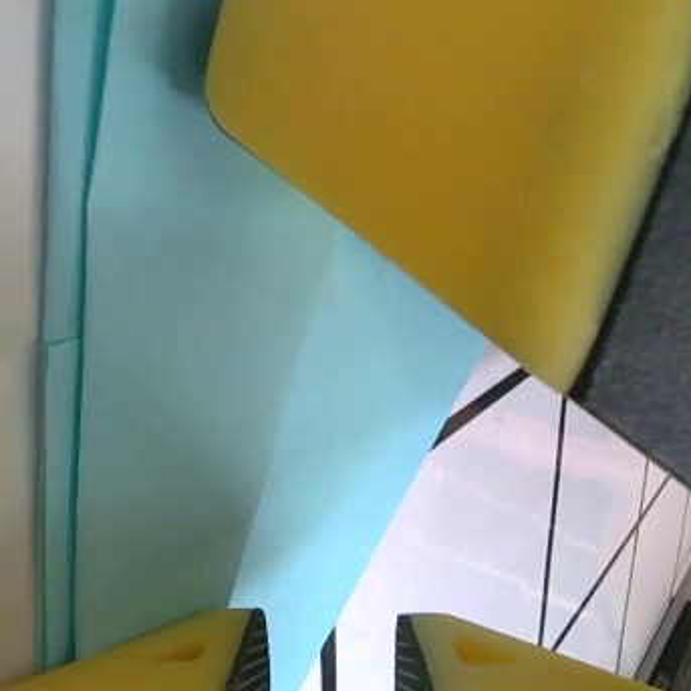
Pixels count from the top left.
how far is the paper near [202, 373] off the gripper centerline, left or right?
Probably 14 mm to the left.
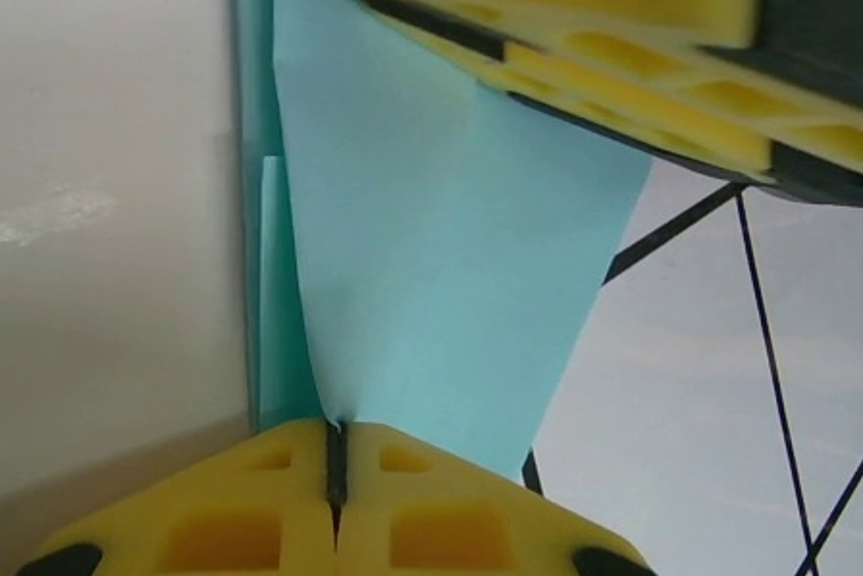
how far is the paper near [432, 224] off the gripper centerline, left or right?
Probably 14 mm to the right.
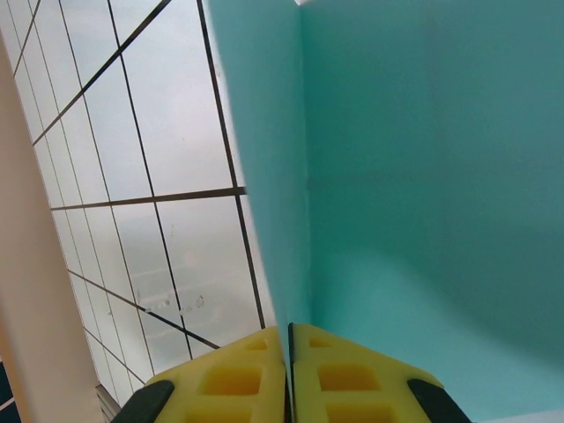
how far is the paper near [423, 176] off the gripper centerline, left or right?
Probably 39 mm to the right.
